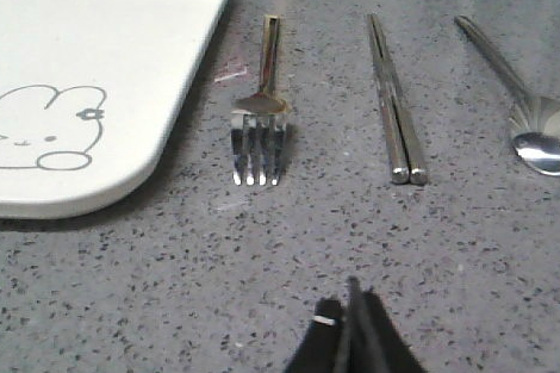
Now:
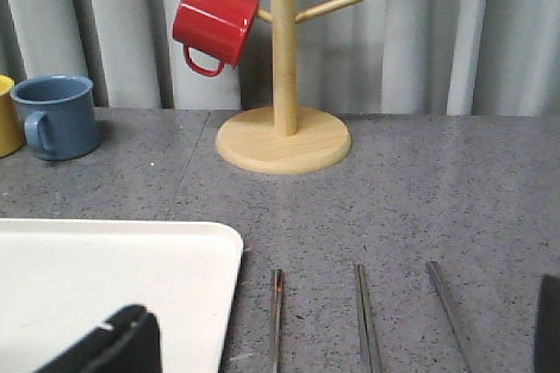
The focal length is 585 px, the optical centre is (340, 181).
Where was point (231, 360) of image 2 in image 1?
[212, 77]
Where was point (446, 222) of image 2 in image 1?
out of view
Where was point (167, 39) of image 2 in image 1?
out of view
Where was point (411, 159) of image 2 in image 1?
out of view
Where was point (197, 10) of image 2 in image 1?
out of view
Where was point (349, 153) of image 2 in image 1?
out of view
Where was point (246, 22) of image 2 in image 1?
out of view
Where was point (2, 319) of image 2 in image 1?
out of view
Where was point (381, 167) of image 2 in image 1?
out of view
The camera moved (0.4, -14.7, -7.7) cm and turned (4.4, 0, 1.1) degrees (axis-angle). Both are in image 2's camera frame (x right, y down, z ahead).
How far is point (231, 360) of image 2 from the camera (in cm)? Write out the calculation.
Match in image 1: (212, 77)
Lens distortion: small
With the camera's turn undone = (212, 77) rotated by (-4.4, 0, -1.1) degrees = (212, 125)
Disparity in y = 125 - 360 = -235 px
Pixels from centre = 125 - 181 = -56 px
Depth = (focal length * move down - pixels from centre * move ahead) / disparity = (585 * (-14.7) - (-56) * (-7.7)) / (-235) = (-8599.5 - 431.2) / (-235) = -9030.7 / (-235) = 38.4 cm
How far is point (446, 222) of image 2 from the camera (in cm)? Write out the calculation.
Match in image 1: out of view, so can't triangulate
Depth by eye: about 53.5 cm
